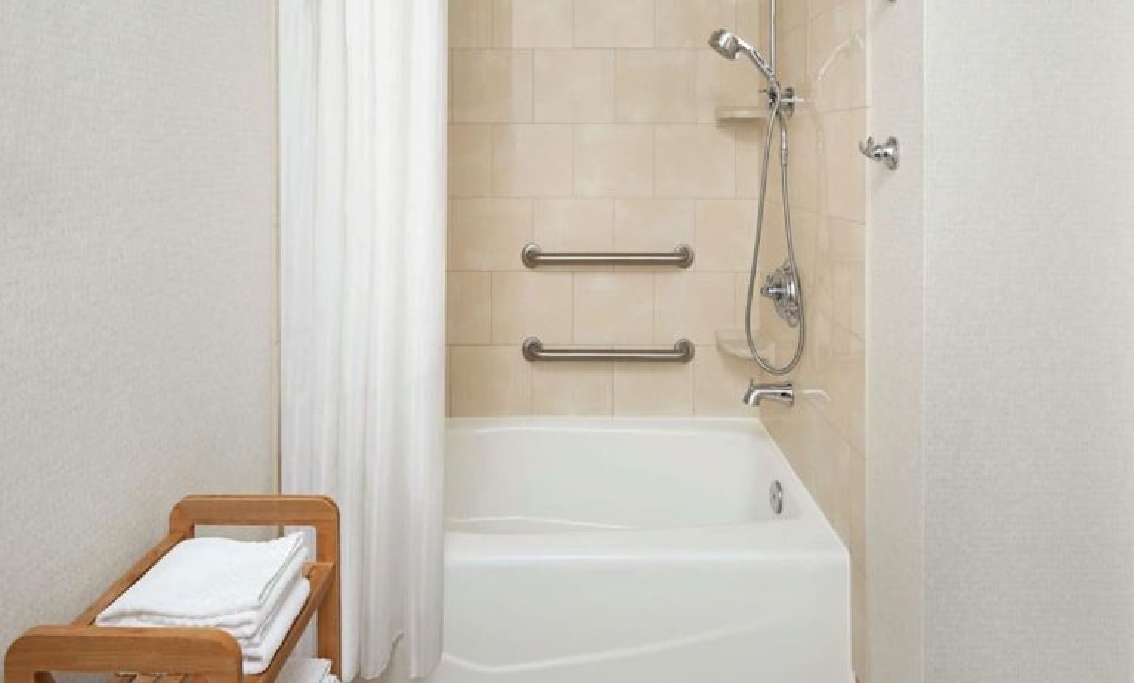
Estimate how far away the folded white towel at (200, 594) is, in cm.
139.7
